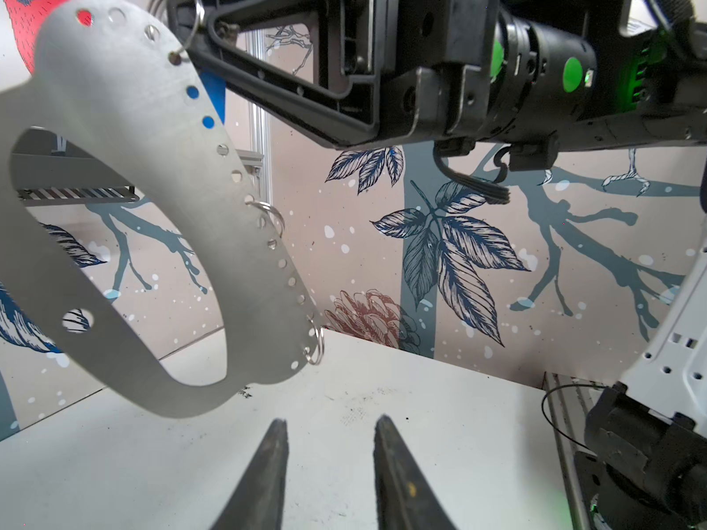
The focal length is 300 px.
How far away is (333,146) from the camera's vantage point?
14.6 cm

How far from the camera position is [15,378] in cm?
43.7

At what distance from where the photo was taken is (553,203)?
1.867 feet

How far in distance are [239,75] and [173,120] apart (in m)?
0.03

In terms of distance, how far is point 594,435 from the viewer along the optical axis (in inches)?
12.96

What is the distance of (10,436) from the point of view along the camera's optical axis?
40.8 centimetres

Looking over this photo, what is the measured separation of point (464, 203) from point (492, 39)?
559 millimetres

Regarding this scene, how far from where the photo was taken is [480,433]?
1.575 ft

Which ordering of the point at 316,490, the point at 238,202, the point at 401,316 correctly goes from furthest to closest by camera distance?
the point at 401,316 > the point at 316,490 > the point at 238,202

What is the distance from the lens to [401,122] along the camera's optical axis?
4.30 inches

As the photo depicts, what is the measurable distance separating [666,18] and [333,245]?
67.6cm

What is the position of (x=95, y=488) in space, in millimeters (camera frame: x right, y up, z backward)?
(-321, -260, -350)

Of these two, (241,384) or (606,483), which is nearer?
(241,384)

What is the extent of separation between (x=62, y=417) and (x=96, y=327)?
539 mm

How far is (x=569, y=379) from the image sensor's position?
0.62m

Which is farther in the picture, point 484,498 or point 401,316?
point 401,316

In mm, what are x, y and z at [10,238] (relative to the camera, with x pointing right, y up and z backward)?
(-116, 8, -91)
